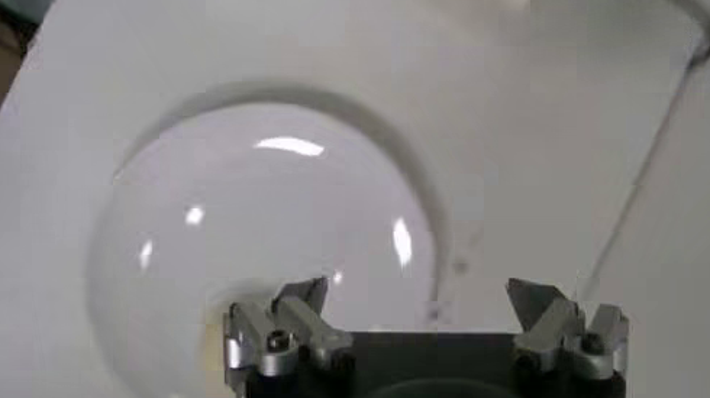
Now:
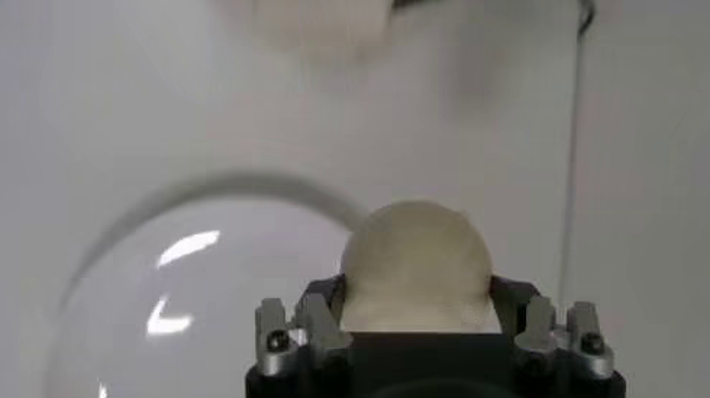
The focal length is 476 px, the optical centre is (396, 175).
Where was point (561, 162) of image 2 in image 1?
[626, 182]
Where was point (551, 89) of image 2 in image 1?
[643, 109]
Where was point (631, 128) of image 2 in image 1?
[705, 172]
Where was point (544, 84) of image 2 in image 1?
[638, 102]
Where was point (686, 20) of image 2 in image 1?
out of view
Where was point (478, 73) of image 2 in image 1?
[580, 70]
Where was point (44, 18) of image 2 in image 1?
out of view
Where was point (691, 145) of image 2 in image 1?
out of view
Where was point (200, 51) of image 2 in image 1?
out of view
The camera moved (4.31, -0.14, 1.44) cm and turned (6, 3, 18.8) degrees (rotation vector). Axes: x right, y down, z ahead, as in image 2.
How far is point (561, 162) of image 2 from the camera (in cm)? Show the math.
In image 1: (626, 182)
Lens distortion: small
With the camera's turn undone = (626, 182) rotated by (-6, -3, -18.8) degrees = (594, 161)
Disparity in x = 594 - 561 = 33 px
Pixels from centre = 594 - 396 = 198 px
Depth = (focal length * move right - pixels from centre * move ahead) / disparity = (476 * 4.31 - 198 * 1.44) / 33 = (2051.56 - 285.12) / 33 = 1766.44 / 33 = 53.5 cm
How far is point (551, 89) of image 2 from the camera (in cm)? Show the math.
In image 1: (643, 109)
Lens distortion: small
With the camera's turn undone = (643, 109) rotated by (-6, -3, -18.8) degrees = (584, 91)
Disparity in x = 584 - 551 = 33 px
Pixels from centre = 584 - 396 = 188 px
Depth = (focal length * move right - pixels from centre * move ahead) / disparity = (476 * 4.31 - 188 * 1.44) / 33 = (2051.56 - 270.72) / 33 = 1780.84 / 33 = 54.0 cm
